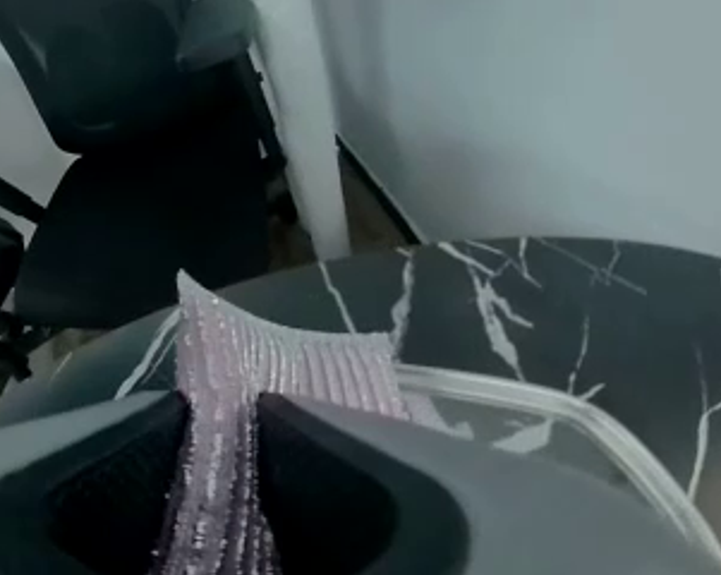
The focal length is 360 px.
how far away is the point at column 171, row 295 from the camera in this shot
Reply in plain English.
It's about 475 mm away.
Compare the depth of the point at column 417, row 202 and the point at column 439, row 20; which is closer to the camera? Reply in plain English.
The nearer one is the point at column 439, row 20.
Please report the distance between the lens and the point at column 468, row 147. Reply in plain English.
551 mm.
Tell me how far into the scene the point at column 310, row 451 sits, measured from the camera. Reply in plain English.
About 87 mm from the camera.
